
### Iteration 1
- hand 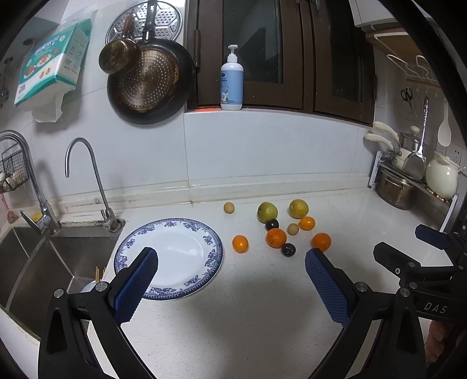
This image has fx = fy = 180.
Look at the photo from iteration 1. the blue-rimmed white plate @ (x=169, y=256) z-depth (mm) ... 317
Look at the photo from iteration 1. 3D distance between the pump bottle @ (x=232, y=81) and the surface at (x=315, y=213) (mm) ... 409

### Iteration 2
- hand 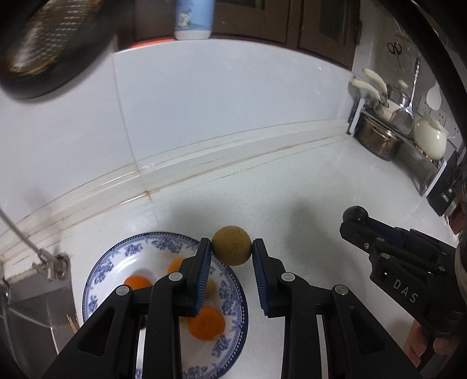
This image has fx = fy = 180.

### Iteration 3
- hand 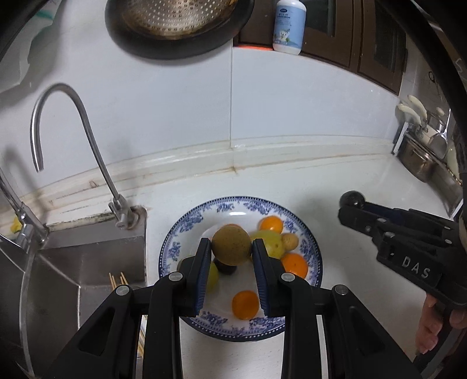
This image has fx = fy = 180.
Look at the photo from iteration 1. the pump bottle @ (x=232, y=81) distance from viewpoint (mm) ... 382
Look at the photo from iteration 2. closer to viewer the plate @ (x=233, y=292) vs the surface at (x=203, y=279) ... surface at (x=203, y=279)
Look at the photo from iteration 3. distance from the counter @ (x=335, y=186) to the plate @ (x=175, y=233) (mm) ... 336
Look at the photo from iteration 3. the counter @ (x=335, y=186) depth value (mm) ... 348
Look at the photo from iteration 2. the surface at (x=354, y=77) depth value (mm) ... 393
